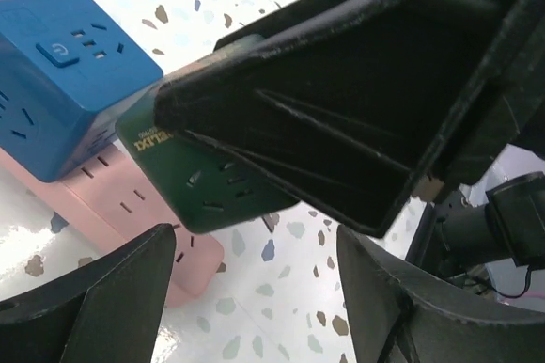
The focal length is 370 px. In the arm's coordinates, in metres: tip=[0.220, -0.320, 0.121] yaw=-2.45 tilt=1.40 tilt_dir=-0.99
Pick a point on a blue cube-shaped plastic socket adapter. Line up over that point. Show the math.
Blue cube-shaped plastic socket adapter: pixel (56, 70)
Going straight down, the gripper lands at: (254, 231)
Gap right in the picture ≈ -0.085 m
Gap up in the picture ≈ 0.060 m
Picture right, in the arm's axes = (cos(yaw), sin(yaw)) = (cos(-2.45), sin(-2.45)) = (-0.770, -0.638)
Picture up, in the arm's axes = (-sin(yaw), cos(yaw)) = (0.638, -0.770)
Move = gap right × picture right + gap up × picture up = -0.085 × (-0.770, -0.638) + 0.060 × (0.638, -0.770) = (0.104, 0.008) m
New position = tip + move = (0.220, -0.320) + (0.104, 0.008) = (0.324, -0.312) m
Distance to move = √(0.104² + 0.008²) = 0.104 m
Lined up already (within 0.02 m)? 0.104 ≥ 0.02, so no
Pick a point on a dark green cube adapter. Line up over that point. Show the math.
Dark green cube adapter: pixel (213, 192)
Going straight down, the gripper lands at: (254, 231)
Gap right in the picture ≈ -0.024 m
Gap up in the picture ≈ 0.007 m
Picture right, in the arm's axes = (cos(yaw), sin(yaw)) = (cos(-2.45), sin(-2.45)) = (-0.770, -0.638)
Picture up, in the arm's axes = (-sin(yaw), cos(yaw)) = (0.638, -0.770)
Move = gap right × picture right + gap up × picture up = -0.024 × (-0.770, -0.638) + 0.007 × (0.638, -0.770) = (0.023, 0.010) m
New position = tip + move = (0.220, -0.320) + (0.023, 0.010) = (0.243, -0.310) m
Distance to move = √(0.023² + 0.010²) = 0.025 m
Lined up already (within 0.02 m)? 0.025 ≥ 0.02, so no
